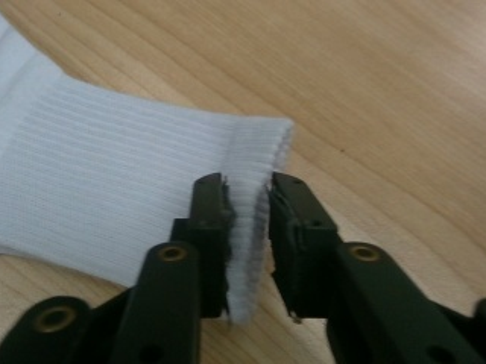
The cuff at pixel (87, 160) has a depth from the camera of 0.114 m.
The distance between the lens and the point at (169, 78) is 0.149 m.
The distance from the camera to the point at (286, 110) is 0.145 m.
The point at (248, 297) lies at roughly 0.102 m from the camera.
